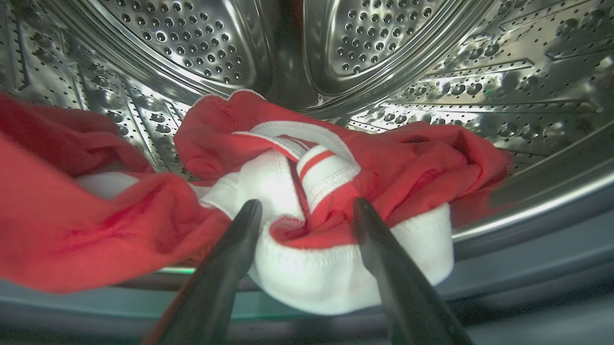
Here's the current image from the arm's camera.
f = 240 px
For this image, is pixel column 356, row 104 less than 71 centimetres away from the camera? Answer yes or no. Yes
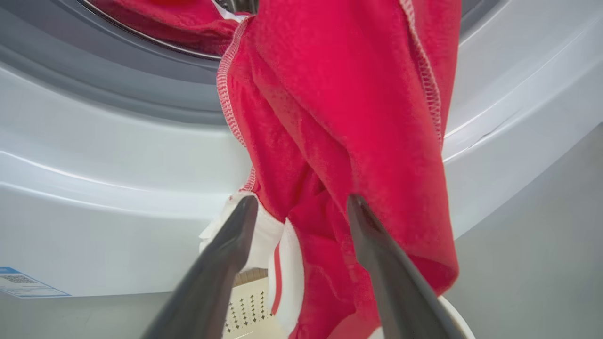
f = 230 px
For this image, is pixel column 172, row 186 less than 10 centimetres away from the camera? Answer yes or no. No
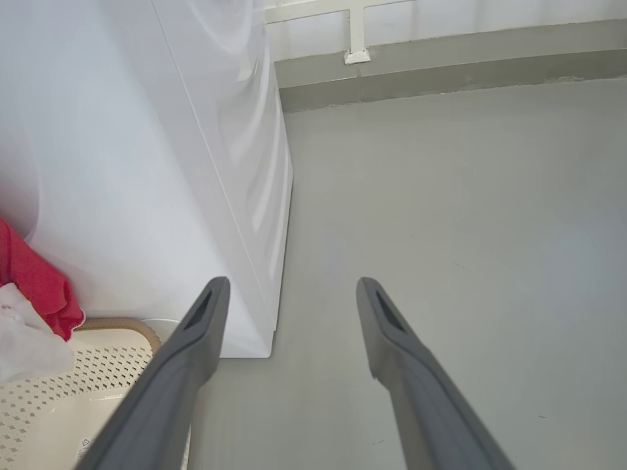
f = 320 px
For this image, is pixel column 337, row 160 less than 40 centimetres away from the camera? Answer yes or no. No
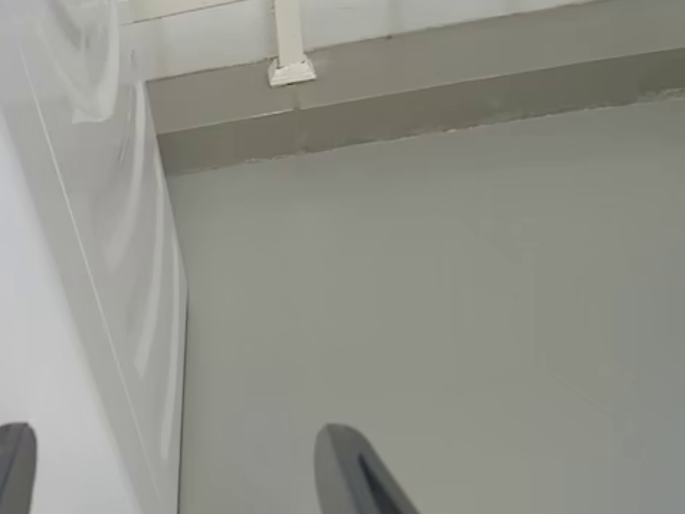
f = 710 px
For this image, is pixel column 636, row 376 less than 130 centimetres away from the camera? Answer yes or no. Yes
